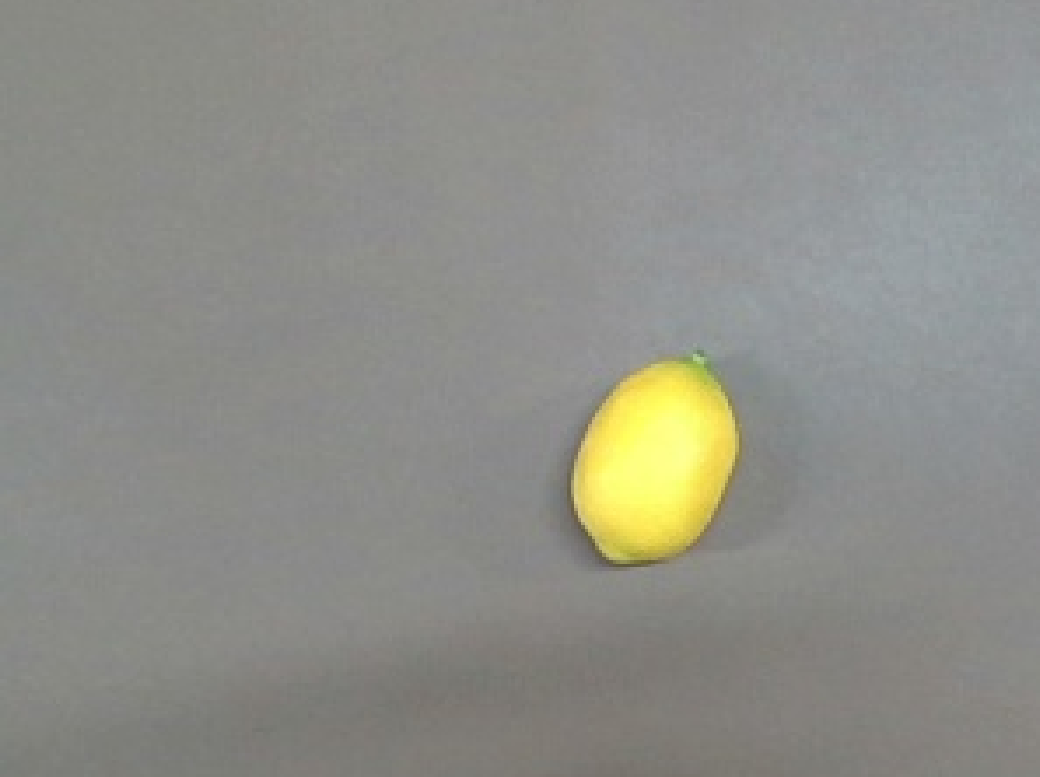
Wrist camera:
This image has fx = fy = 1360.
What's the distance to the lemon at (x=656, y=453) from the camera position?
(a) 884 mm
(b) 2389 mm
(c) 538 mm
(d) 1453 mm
(c) 538 mm

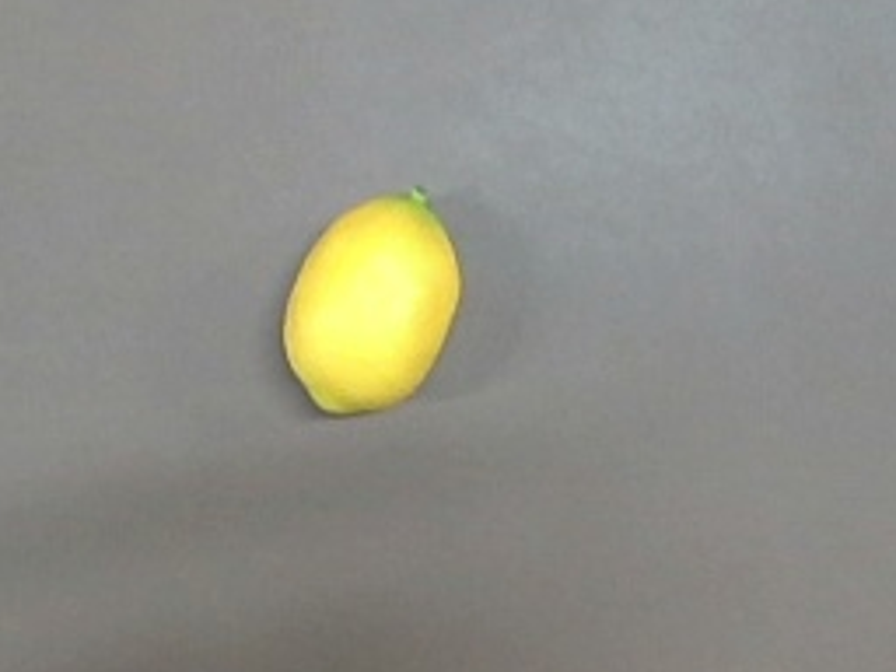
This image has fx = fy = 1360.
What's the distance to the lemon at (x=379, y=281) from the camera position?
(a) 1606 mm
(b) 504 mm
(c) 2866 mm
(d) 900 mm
(b) 504 mm

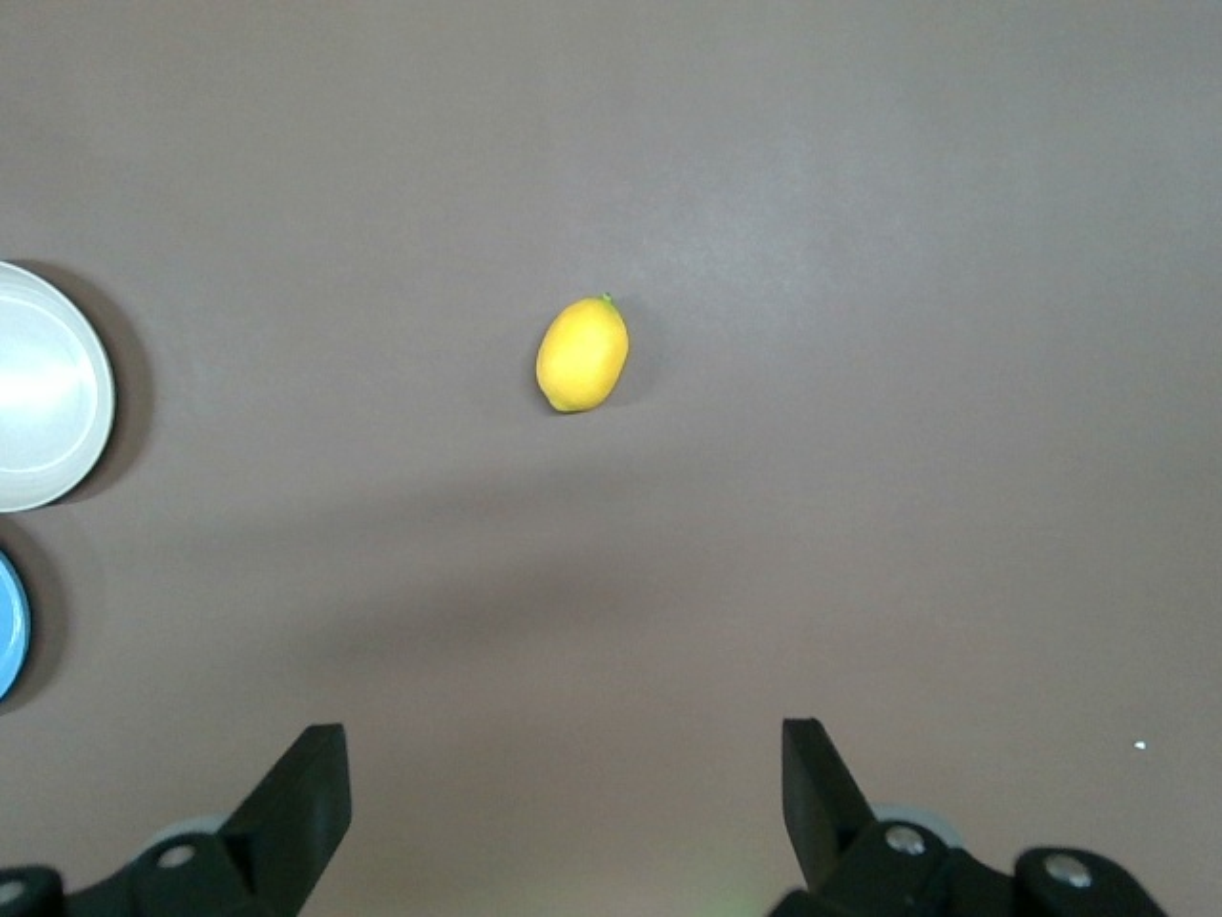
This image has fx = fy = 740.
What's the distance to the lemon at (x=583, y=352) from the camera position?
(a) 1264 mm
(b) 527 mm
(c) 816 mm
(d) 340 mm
(b) 527 mm

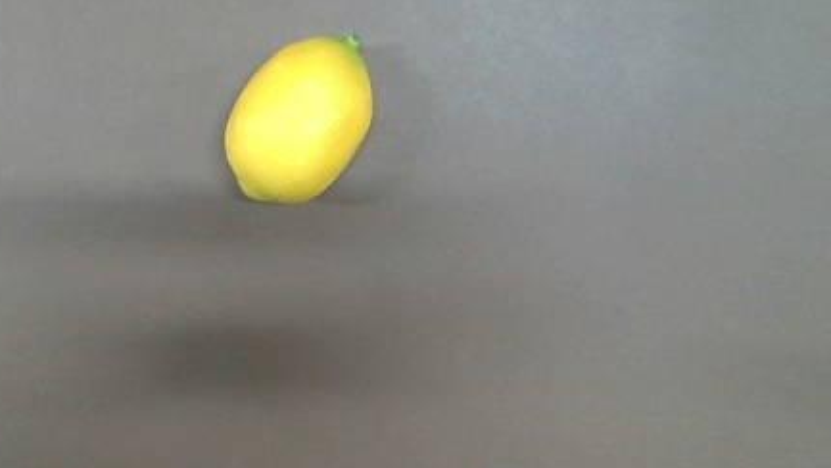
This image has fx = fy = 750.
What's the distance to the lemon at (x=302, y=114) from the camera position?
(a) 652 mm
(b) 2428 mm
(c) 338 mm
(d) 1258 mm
(c) 338 mm

